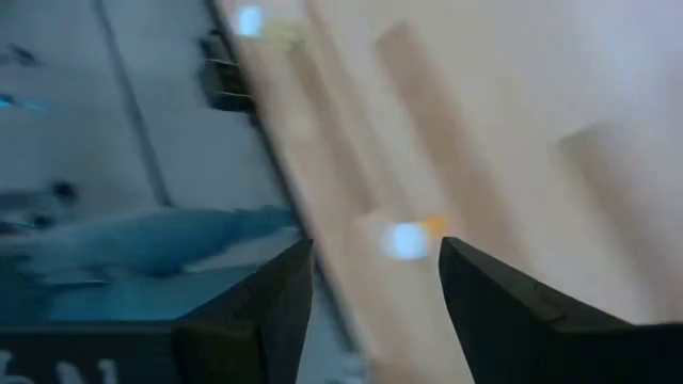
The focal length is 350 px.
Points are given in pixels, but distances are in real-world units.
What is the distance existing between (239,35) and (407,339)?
36.7cm

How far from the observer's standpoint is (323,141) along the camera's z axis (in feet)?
1.158

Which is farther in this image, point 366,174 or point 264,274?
point 366,174

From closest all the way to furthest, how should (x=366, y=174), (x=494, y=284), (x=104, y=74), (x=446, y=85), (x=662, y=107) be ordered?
(x=494, y=284)
(x=662, y=107)
(x=446, y=85)
(x=366, y=174)
(x=104, y=74)

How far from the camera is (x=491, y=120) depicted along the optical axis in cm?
27.3

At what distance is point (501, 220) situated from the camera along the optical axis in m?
0.276

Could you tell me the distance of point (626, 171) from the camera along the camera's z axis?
0.233m

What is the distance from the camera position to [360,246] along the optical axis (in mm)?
343

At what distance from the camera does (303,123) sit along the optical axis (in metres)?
0.363

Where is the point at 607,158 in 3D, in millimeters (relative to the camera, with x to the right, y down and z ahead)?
(181, -23, 238)

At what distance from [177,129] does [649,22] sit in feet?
5.254

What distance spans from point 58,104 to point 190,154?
0.747 meters

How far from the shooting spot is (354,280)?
349mm

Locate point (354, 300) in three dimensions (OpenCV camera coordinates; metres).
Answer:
(0.011, 0.107, 0.351)

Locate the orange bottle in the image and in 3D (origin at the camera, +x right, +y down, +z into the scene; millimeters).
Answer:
[411, 237], at (49, 32, 256)

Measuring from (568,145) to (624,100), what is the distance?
4.2cm

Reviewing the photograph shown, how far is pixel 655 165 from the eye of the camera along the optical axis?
0.740 feet

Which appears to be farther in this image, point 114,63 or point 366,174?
point 114,63
